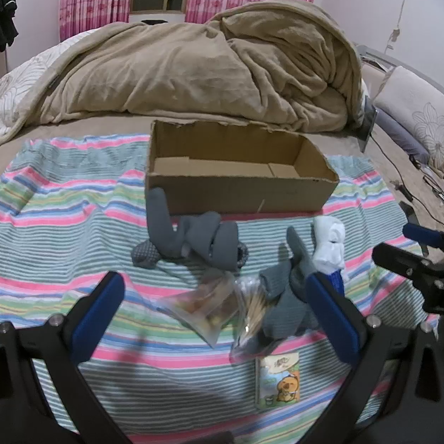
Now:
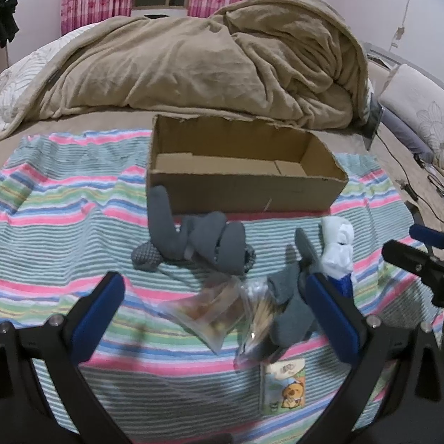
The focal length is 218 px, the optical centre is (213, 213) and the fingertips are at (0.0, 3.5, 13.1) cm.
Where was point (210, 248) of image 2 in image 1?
[205, 246]
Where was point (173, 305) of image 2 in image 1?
[171, 300]
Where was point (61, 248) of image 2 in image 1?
[64, 248]
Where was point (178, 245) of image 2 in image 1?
[175, 244]
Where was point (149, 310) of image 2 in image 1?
[148, 305]
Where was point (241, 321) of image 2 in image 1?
[236, 315]
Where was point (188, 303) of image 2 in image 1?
[185, 298]
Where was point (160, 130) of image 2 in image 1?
[158, 135]
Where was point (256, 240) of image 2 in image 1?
[250, 239]
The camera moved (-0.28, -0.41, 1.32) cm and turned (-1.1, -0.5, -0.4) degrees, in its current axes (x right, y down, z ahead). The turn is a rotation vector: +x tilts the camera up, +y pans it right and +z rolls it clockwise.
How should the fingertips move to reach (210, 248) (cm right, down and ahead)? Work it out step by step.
Match in image 1: (205, 246)
Lens distortion: small
With the camera's turn undone = (205, 246) rotated by (1.1, 0.5, 0.4) degrees = (207, 242)
Disparity in y = 242 − 248 = -6 px, too small to triangulate
Depth by eye ≈ 18.1 cm
Right of the camera = (x − centre x) × depth ÷ focal length = (210 − 213) × 18.1 ÷ 218 = -0.2 cm
Down from the camera = (y − centre y) × depth ÷ focal length = (248 − 213) × 18.1 ÷ 218 = 2.9 cm
From the fingertips = (right, down, depth) − fingertips = (-0.2, 2.9, 18.1) − (0.0, 3.5, 13.1) = (-0.2, -0.6, 5.0) cm
Would the fingertips close on that exact spot? no
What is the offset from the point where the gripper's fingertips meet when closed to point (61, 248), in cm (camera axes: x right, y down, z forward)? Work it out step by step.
Match in image 1: (64, 248)
Lens distortion: too large to triangulate
Depth by eye ≈ 20.9 cm
Right of the camera ≈ -17.8 cm
Down from the camera ≈ 4.2 cm
From the fingertips = (right, down, depth) − fingertips = (-17.8, 4.2, 20.9) − (0.0, 3.5, 13.1) = (-17.8, 0.7, 7.8) cm
Would the fingertips close on that exact spot? no
